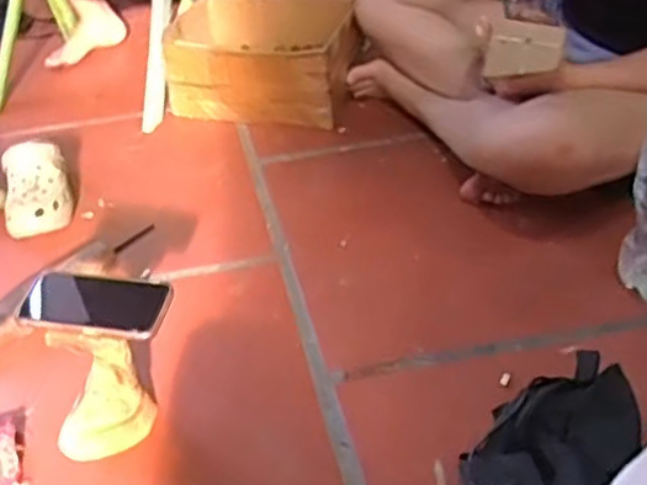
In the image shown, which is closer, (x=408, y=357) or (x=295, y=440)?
(x=295, y=440)

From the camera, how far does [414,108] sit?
135.9cm

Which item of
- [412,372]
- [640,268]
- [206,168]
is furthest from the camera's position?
[206,168]

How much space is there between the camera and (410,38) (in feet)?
4.43

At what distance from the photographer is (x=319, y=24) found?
152.9cm

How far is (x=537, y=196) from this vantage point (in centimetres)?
112.5

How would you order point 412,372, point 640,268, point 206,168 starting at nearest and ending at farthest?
point 412,372
point 640,268
point 206,168

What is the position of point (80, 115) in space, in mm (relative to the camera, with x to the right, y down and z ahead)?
(-481, -253, 1534)

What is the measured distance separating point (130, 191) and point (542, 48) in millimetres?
637

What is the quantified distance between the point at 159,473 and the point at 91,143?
2.332 feet

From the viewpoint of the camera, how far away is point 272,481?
83.2 centimetres

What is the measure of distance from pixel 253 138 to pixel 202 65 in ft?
0.51

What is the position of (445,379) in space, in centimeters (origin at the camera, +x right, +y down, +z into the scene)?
(13.9, 15.9, 93.2)

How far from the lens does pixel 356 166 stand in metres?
1.25

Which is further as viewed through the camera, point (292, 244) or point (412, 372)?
point (292, 244)

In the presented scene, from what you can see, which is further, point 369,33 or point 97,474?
point 369,33

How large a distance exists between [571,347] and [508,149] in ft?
0.86

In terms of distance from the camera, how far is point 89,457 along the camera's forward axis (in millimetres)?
856

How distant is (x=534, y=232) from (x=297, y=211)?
1.088 feet

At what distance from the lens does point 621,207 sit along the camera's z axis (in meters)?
1.11

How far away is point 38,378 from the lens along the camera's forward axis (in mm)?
970

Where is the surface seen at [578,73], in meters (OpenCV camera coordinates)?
(0.337, -0.226, 1.103)

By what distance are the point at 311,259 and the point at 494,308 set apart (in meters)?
0.25
